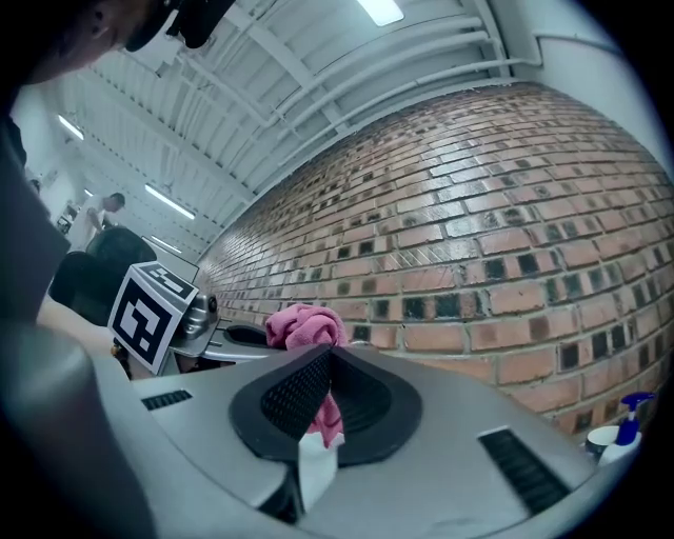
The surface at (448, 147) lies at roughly 42 cm from the camera.
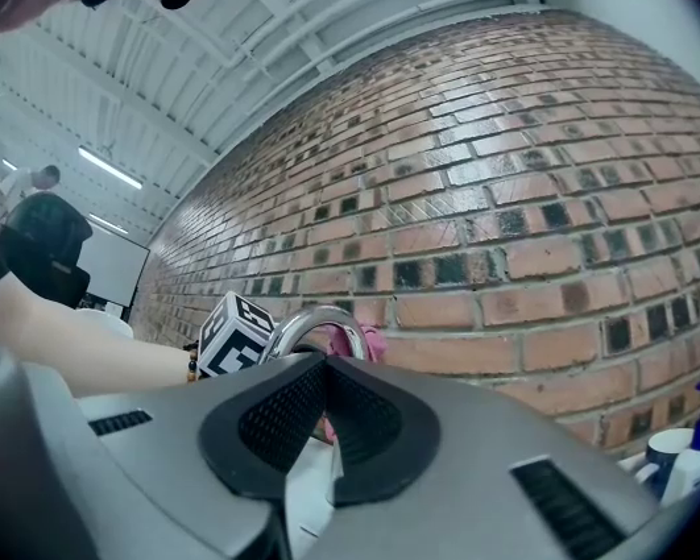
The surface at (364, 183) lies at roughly 43 cm from the camera.
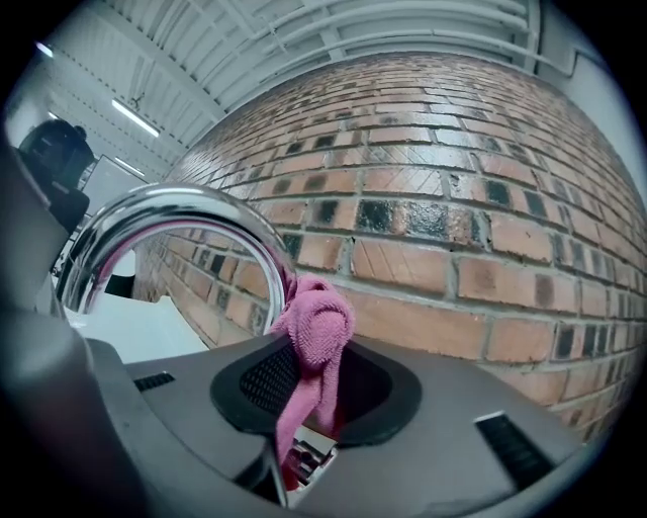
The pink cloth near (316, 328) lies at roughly 9 cm from the camera.
